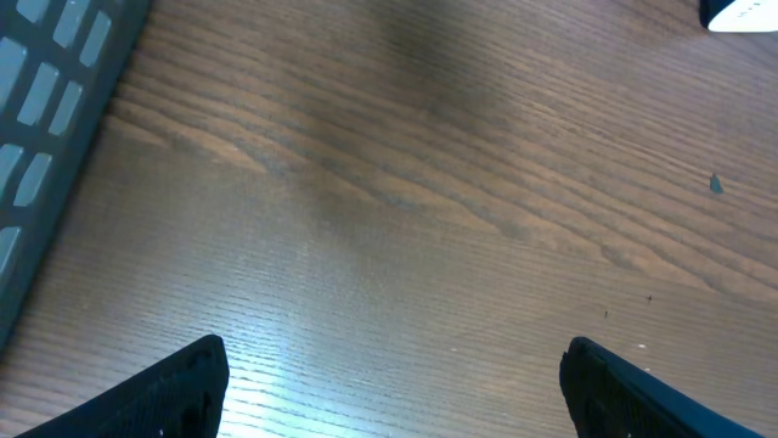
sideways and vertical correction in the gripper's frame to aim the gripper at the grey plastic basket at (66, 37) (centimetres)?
It's 13.8 cm left and 6.9 cm up.
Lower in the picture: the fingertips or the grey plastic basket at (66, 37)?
The fingertips are lower in the picture.
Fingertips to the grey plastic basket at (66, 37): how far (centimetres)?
Something like 19.0 cm.
